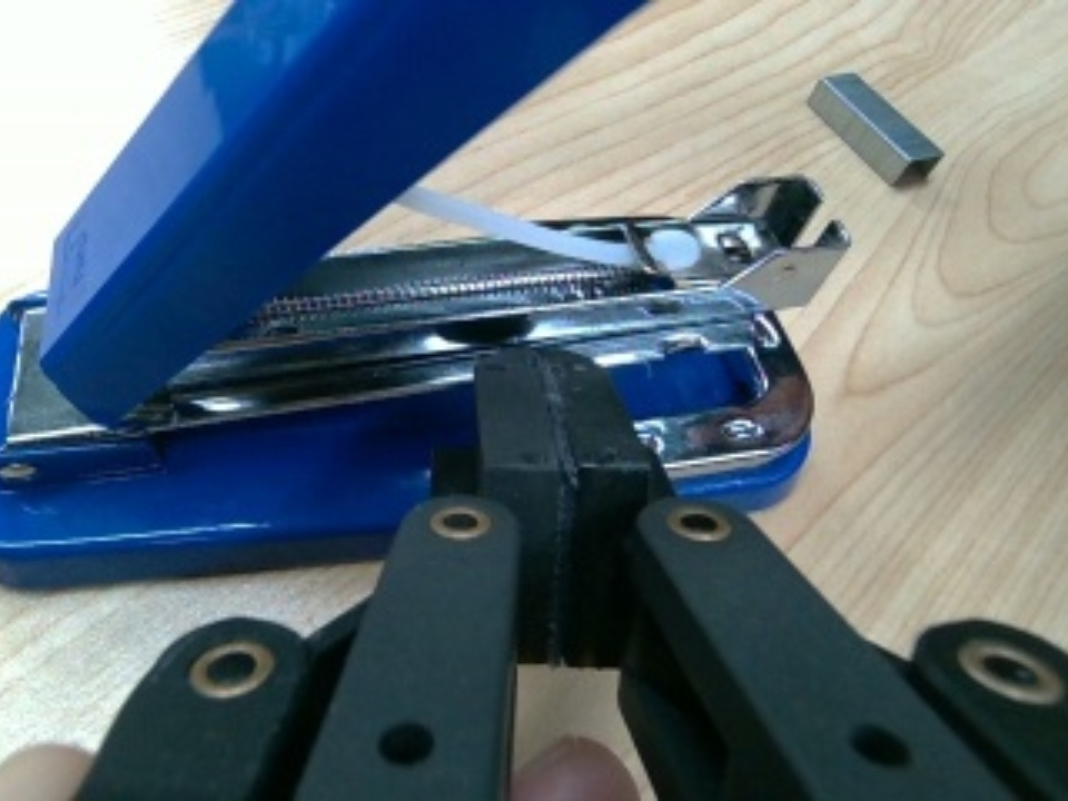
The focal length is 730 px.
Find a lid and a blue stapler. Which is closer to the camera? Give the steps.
Lid: at (328, 91), depth ≈ 6.0 cm
Blue stapler: at (221, 405), depth ≈ 10.0 cm
Comparison: 6.0 < 10.0
Closer to the camera: lid
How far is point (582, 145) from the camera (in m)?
0.177
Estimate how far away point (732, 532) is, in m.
0.063
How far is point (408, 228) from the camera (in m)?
0.154
